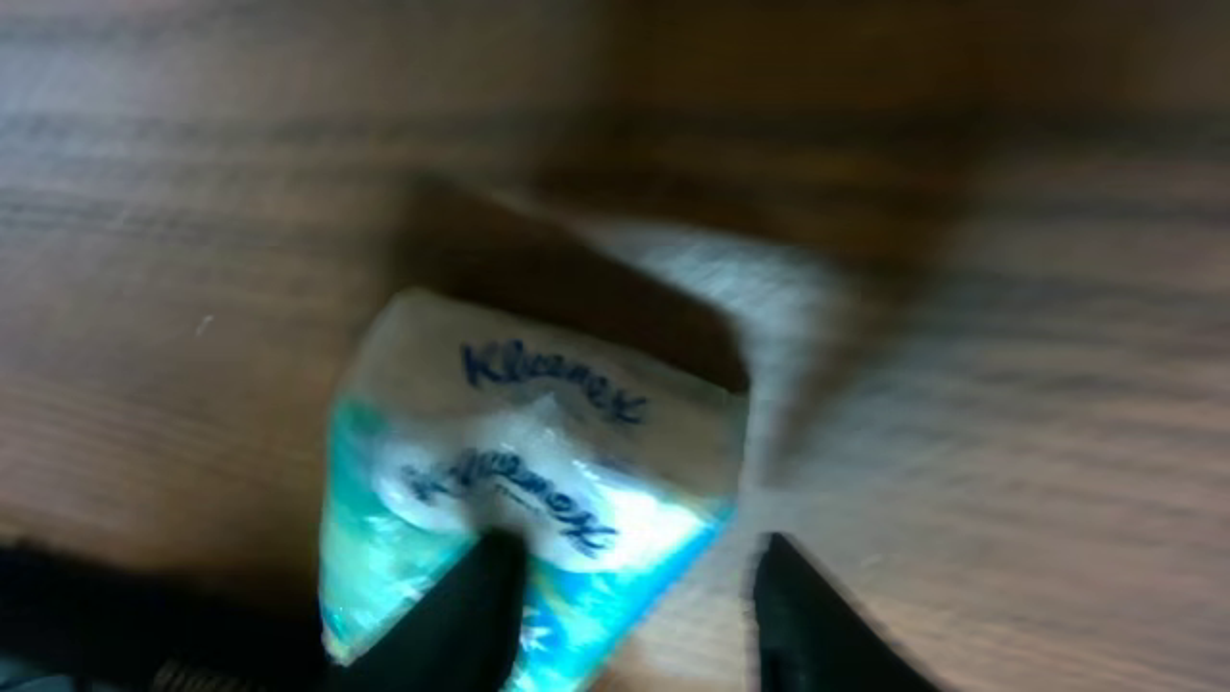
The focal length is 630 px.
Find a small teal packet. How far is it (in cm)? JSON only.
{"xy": [514, 425], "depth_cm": 7.7}
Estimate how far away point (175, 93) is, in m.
0.077
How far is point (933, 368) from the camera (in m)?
0.081
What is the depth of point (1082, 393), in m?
0.079
